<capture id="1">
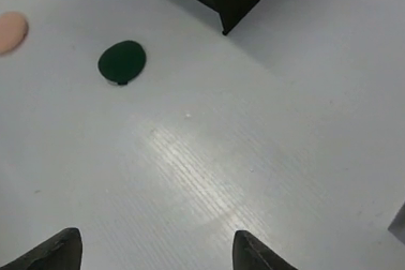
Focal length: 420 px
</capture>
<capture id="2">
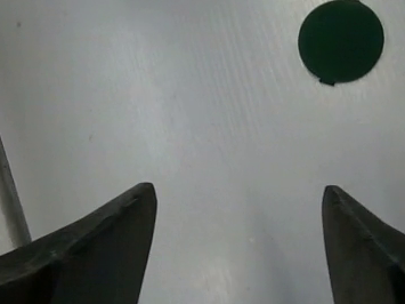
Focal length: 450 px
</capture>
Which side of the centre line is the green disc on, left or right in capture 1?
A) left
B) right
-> A
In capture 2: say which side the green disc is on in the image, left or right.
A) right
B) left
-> A
